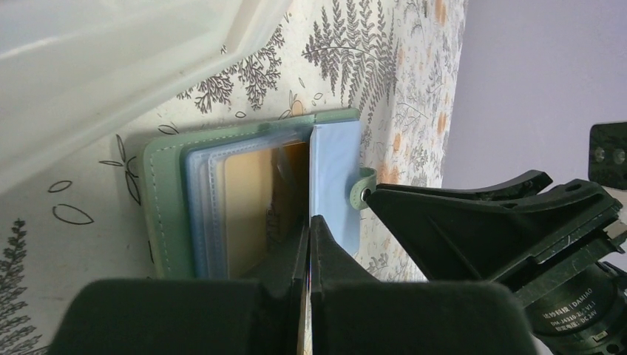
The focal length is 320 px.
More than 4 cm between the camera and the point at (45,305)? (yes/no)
yes

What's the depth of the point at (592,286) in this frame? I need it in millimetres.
179 mm

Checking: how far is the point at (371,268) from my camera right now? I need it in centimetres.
30.4 cm

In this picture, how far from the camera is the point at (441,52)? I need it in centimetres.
45.2 cm

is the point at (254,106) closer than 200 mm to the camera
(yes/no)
yes

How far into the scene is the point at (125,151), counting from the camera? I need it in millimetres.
90 mm

